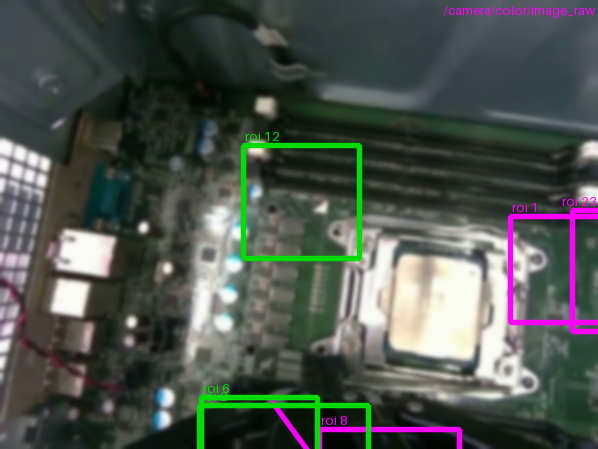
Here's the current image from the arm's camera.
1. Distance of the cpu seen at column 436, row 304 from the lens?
165 mm
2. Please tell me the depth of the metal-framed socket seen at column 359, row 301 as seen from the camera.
168 mm
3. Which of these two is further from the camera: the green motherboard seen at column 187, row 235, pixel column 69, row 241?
the green motherboard seen at column 187, row 235
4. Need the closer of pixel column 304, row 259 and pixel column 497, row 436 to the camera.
pixel column 497, row 436
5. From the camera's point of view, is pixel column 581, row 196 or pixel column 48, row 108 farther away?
pixel column 581, row 196
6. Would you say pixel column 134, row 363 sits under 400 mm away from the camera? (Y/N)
Y
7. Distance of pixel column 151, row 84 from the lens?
189 mm
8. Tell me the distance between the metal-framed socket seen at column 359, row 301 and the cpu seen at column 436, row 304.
34 mm
